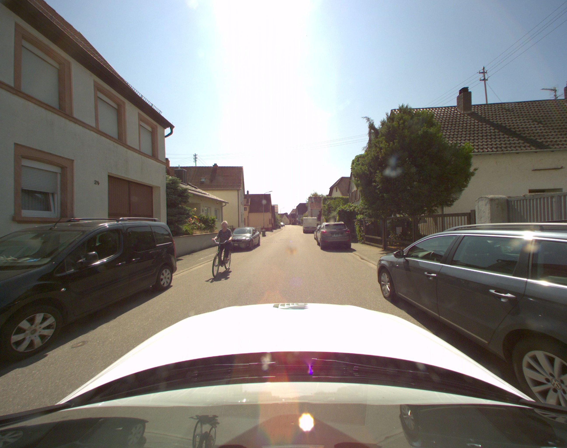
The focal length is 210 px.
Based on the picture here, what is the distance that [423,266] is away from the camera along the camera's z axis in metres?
3.10

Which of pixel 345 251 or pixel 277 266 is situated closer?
pixel 277 266

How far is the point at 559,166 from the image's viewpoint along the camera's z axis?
1004cm

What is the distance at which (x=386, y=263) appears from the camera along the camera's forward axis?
4234mm

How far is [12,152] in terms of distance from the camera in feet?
15.3

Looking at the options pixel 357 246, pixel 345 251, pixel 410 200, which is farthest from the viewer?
pixel 357 246

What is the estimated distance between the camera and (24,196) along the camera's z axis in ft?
16.1

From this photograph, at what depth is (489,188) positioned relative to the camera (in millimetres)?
10286

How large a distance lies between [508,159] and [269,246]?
14041 millimetres

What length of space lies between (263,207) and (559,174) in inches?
1471

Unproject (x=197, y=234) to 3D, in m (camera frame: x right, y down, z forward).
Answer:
(-5.68, 0.73, 13.43)

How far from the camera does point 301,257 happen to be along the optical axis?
980cm

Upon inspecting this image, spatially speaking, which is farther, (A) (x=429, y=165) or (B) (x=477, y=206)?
(A) (x=429, y=165)

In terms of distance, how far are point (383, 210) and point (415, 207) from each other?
143cm

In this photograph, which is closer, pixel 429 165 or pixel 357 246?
pixel 429 165

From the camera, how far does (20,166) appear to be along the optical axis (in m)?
4.78

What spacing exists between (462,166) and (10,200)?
14.1 m

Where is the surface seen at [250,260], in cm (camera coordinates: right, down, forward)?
(-163, 168, 945)

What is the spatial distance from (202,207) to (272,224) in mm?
40555

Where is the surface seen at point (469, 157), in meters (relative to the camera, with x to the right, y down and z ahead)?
(7.48, -2.64, 8.71)

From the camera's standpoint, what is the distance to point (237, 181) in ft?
102

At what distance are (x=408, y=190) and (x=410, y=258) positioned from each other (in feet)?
21.0

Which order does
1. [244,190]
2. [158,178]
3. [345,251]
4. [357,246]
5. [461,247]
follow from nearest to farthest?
[461,247]
[158,178]
[345,251]
[357,246]
[244,190]
